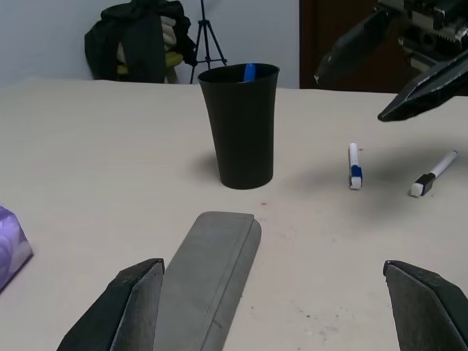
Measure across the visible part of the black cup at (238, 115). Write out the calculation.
Real size ≈ 13.1 cm
Endpoints: (238, 65), (238, 188)
Size in the image = 188 − 65 = 123 px
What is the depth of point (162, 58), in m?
1.600
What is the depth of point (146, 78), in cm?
158.1
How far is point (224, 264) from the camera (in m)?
0.274
